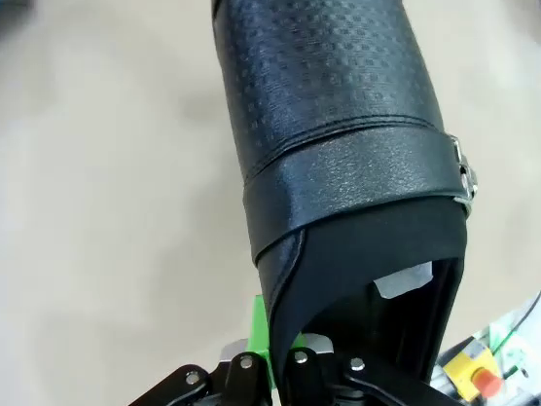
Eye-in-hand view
Which is farther away in this picture, the shoe located at [335, 126] or the spot at pixel [70, 252]?
[a] the shoe located at [335, 126]
[b] the spot at pixel [70, 252]
Answer: b
Is it more than 53 centimeters from the camera to the spot at pixel [540, 176]?
[a] No
[b] Yes
Answer: a
Could you estimate how far the spot at pixel [239, 295] is from the camera?
[a] 27 centimeters
[b] 46 centimeters
[c] 9 centimeters
[d] 15 centimeters
Answer: a
